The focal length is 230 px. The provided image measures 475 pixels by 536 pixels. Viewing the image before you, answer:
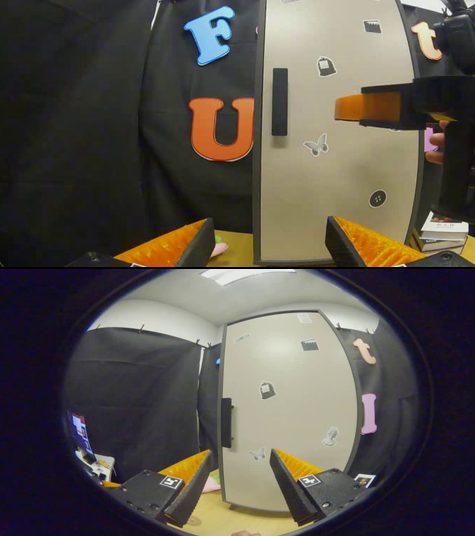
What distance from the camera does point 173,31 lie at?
1.003m

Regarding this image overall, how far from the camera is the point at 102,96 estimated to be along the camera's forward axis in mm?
783

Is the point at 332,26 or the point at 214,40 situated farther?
the point at 214,40

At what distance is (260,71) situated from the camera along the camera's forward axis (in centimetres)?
44.7

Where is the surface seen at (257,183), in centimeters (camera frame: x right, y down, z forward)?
(3.7, 11.4, 44.2)

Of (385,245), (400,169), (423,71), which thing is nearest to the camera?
(385,245)

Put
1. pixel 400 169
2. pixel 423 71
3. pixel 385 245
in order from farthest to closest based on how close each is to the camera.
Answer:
pixel 423 71 > pixel 400 169 > pixel 385 245

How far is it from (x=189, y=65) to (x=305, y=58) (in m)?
0.682

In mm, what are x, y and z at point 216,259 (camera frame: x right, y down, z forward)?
(-91, 476, 651)

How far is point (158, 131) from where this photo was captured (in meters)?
0.958

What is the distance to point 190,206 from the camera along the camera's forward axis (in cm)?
94.0

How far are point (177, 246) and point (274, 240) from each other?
0.393 m

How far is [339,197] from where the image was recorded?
416 millimetres

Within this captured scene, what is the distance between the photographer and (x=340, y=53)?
0.421 meters

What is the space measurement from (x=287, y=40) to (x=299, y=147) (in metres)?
0.260

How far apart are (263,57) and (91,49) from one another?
719mm

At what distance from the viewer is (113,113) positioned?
2.727ft

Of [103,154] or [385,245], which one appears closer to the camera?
[385,245]

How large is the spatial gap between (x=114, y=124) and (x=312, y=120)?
0.776 m

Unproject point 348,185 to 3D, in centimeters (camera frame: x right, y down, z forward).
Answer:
(22.3, 12.7, 41.3)

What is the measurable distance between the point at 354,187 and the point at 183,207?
0.775 m

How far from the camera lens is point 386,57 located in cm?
40.1

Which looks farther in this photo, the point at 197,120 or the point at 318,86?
the point at 197,120
